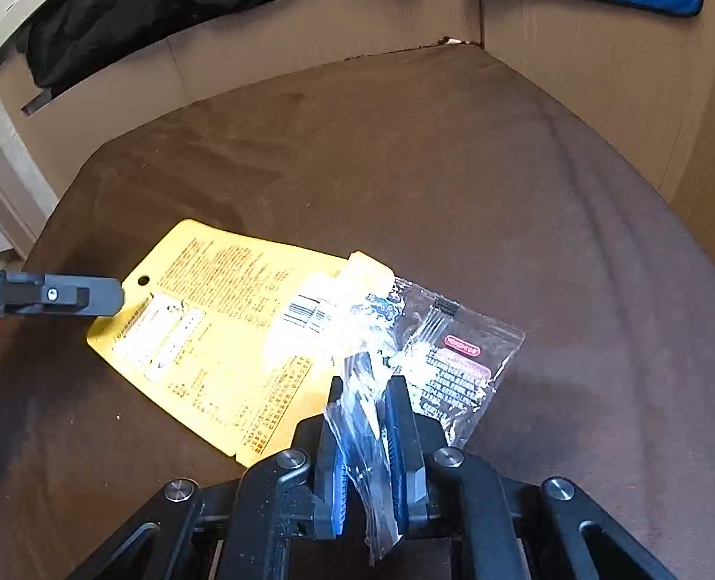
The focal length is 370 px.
viewer distance to the point at (451,242) - 16.6cm.
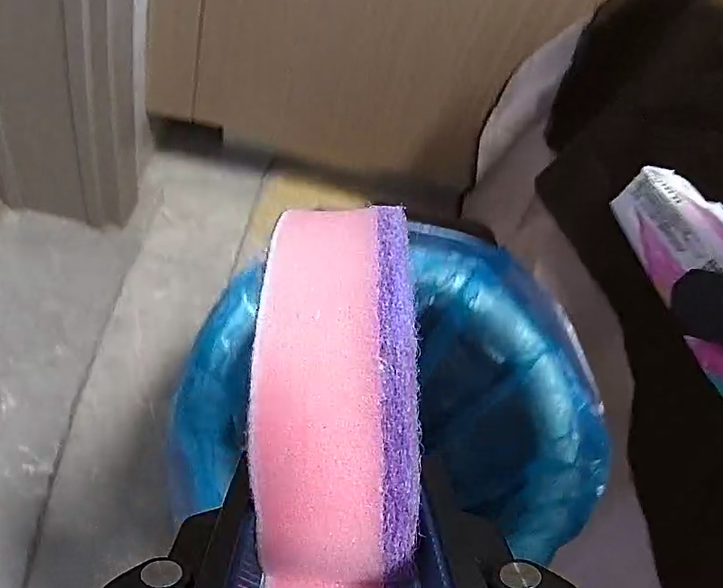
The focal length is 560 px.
viewer distance to the point at (254,59) - 55.7cm.
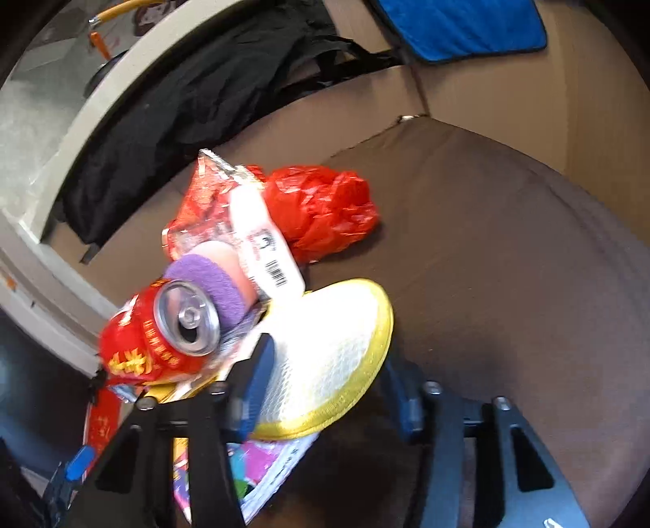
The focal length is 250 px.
viewer distance to the point at (182,129) - 28.0cm.
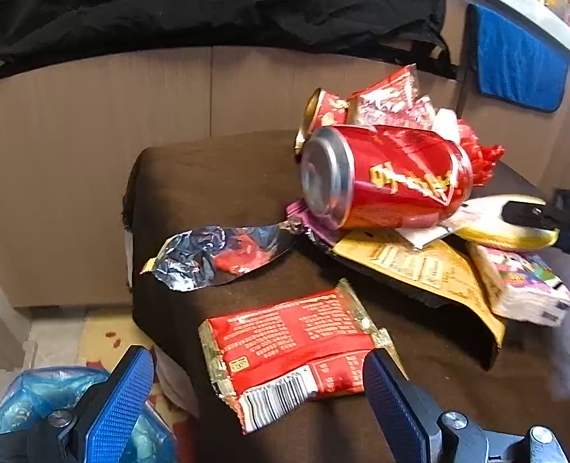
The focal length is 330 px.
viewer distance to the point at (215,116) - 46.2cm.
